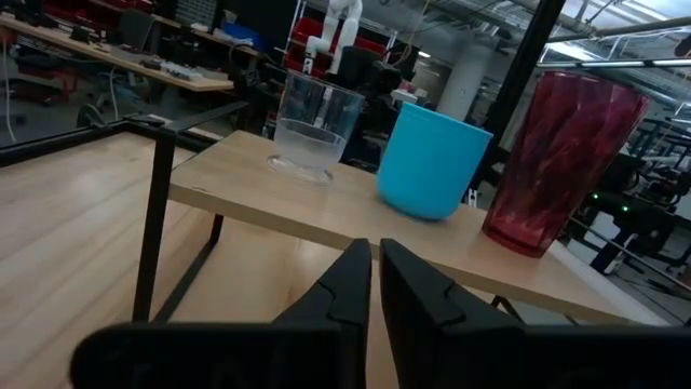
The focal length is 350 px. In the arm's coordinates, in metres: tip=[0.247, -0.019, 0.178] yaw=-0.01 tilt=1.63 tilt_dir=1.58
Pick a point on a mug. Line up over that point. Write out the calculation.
Mug: at (433, 160)
Spot straight below the gripper: below the image
Error right in the image ≈ 0.062 m
Error up in the image ≈ 0.207 m
Image right, in the arm's axes = (cos(yaw), sin(yaw)) = (cos(-0.01), sin(-0.01)) = (1.000, -0.010)
Image up, in the arm's axes = (-sin(yaw), cos(yaw)) = (0.010, 1.000)
Move = error right × image right + error up × image up = 0.062 × (1.000, -0.010) + 0.207 × (0.010, 1.000) = (0.064, 0.206) m
Target = tip + move = (0.247, -0.019) + (0.064, 0.206) = (0.311, 0.187) m
Distance to move = √(0.064² + 0.206²) = 0.216 m
Lined up before moving (within 0.02 m)? 0.216 ≥ 0.02, so no
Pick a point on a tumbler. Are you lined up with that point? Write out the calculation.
Tumbler: at (561, 162)
Spot straight below the gripper: below the image
Error right in the image ≈ 0.175 m
Error up in the image ≈ 0.213 m
Image right, in the arm's axes = (cos(yaw), sin(yaw)) = (cos(-0.01), sin(-0.01)) = (1.000, -0.010)
Image up, in the arm's axes = (-sin(yaw), cos(yaw)) = (0.010, 1.000)
Move = error right × image right + error up × image up = 0.175 × (1.000, -0.010) + 0.213 × (0.010, 1.000) = (0.177, 0.211) m
Target = tip + move = (0.247, -0.019) + (0.177, 0.211) = (0.424, 0.192) m
Distance to move = √(0.177² + 0.211²) = 0.275 m
Lined up (within 0.02 m)? 0.275 ≥ 0.02, so no
